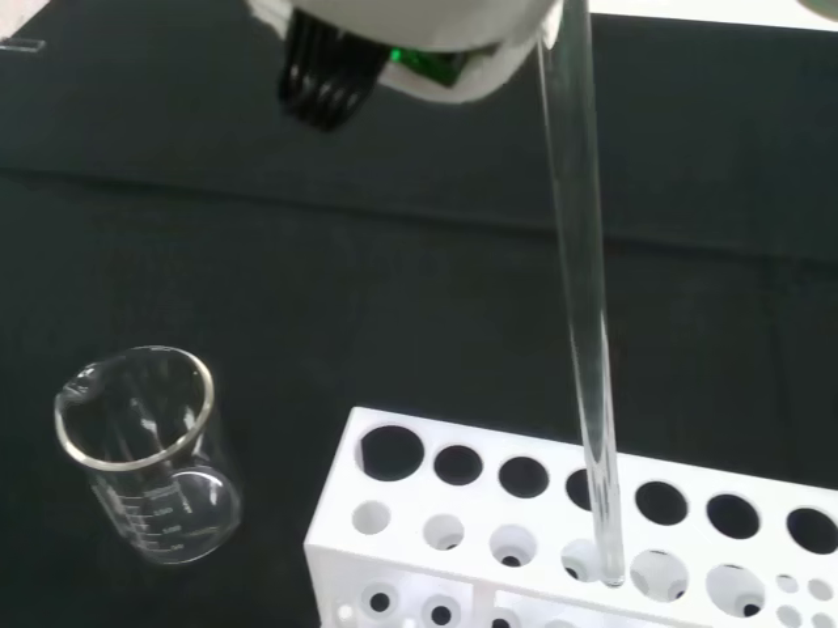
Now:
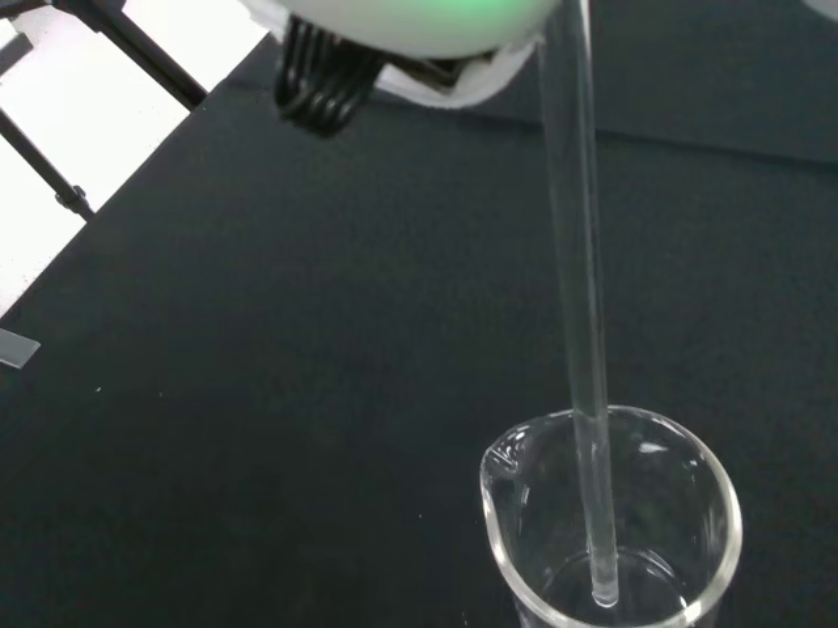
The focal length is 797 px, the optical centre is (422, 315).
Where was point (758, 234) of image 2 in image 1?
[305, 256]
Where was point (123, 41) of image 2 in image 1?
out of view
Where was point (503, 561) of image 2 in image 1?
[64, 440]
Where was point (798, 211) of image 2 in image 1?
[332, 239]
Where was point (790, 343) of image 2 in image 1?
[317, 323]
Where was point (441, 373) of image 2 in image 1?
[68, 368]
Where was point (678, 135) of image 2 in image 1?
[258, 190]
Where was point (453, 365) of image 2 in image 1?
[78, 362]
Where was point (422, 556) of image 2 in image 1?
[47, 495]
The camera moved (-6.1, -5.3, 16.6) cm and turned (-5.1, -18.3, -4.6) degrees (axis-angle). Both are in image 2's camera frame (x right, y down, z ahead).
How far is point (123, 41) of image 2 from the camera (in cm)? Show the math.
In image 1: out of view, so can't triangulate
Depth by eye ≈ 57.0 cm
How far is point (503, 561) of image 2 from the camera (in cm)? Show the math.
In image 1: (64, 440)
Lens distortion: small
With the camera's turn undone = (64, 440) rotated by (5.1, 18.3, 4.6) degrees = (336, 344)
Disparity in y = 344 - 561 = -217 px
Pixels from centre = 344 - 315 = 29 px
Depth = (focal length * move down - pixels from centre * move ahead) / disparity = (797 * (-5.3) - 29 * 16.6) / (-217) = (-4224.1 - 481.4) / (-217) = -4705.5 / (-217) = 21.7 cm
